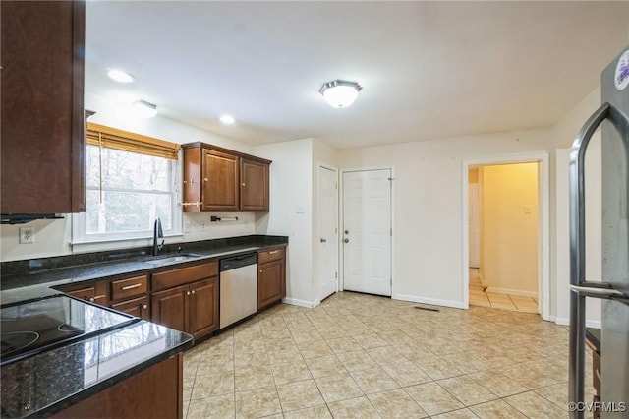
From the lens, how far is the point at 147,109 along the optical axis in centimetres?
272

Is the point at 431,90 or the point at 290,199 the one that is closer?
the point at 431,90

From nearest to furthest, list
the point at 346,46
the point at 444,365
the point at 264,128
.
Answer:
the point at 346,46 → the point at 444,365 → the point at 264,128

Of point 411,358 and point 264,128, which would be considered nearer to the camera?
point 411,358

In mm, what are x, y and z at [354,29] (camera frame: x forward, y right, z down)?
(1649, 238, -1079)

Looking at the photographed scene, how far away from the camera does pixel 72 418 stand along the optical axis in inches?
28.1

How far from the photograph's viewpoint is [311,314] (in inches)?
145

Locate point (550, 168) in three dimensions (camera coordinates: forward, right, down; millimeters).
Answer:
(3457, 2965, -512)

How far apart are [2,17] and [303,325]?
3301mm

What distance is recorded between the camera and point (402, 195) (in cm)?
430

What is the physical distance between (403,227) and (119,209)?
3675 mm

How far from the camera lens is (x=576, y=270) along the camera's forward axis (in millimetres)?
768

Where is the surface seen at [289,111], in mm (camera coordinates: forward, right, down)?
(2949, -268, -1046)

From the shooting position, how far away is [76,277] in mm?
1939

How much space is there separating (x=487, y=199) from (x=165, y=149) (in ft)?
16.5

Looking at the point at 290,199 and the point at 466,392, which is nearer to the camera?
the point at 466,392

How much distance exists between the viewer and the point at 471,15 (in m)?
1.54

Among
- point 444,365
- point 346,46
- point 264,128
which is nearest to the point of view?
point 346,46

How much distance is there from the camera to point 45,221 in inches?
87.0

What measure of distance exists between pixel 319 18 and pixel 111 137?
2.27 meters

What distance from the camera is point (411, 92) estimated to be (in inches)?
98.3

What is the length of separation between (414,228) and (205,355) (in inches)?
126

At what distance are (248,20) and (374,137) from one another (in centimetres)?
272
